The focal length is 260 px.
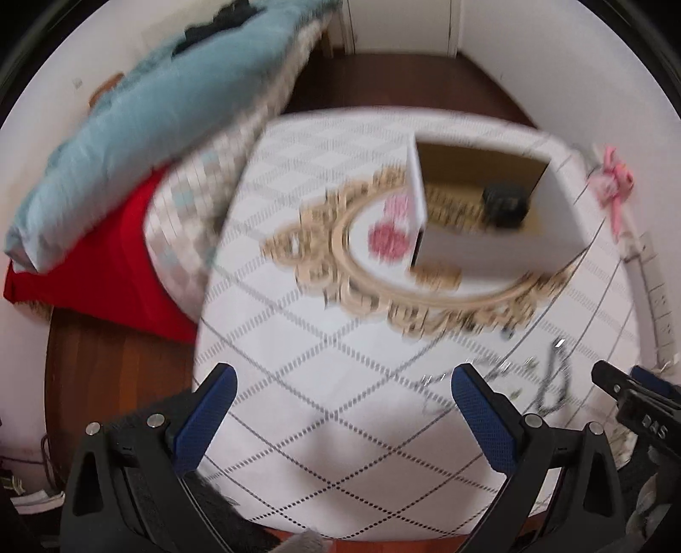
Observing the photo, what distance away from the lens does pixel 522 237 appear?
172 millimetres

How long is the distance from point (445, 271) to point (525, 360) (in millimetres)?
121

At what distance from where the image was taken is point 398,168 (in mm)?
300

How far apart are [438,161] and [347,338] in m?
0.210

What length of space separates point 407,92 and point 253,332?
1500mm

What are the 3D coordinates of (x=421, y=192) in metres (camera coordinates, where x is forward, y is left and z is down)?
(0.194, -0.064, -0.078)

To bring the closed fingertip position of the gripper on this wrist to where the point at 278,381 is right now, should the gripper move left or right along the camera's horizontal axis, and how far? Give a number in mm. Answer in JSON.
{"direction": "left", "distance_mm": 58}

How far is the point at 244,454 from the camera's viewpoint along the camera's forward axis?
19.7 centimetres

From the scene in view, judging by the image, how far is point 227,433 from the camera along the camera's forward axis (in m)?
0.206

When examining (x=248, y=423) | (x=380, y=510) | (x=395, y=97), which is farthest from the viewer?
(x=395, y=97)

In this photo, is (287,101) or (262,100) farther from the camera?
(287,101)

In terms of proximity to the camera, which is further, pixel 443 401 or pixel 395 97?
pixel 395 97

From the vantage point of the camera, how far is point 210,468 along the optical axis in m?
0.192

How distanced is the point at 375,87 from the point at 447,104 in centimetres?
42.0

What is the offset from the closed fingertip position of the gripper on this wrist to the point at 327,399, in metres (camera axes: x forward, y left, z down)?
(0.081, 0.012, 0.061)

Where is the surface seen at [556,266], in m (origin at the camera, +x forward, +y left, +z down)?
(0.205, -0.224, -0.023)

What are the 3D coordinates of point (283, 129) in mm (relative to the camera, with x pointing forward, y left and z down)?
(365, 97, -263)

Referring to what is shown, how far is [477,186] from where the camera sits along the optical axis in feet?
0.887

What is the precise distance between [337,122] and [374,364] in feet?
1.176

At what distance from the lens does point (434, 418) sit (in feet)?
0.638

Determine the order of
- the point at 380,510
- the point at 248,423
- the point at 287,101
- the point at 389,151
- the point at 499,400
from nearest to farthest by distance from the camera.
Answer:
1. the point at 499,400
2. the point at 380,510
3. the point at 248,423
4. the point at 389,151
5. the point at 287,101

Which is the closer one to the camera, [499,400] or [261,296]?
[499,400]

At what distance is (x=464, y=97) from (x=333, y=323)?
5.182 feet

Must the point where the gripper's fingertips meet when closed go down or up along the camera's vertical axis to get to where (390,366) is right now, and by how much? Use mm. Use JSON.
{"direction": "down", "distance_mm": 33}

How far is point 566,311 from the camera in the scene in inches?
8.17

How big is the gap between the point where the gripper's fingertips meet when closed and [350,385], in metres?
0.097

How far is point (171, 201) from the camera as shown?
0.953 ft
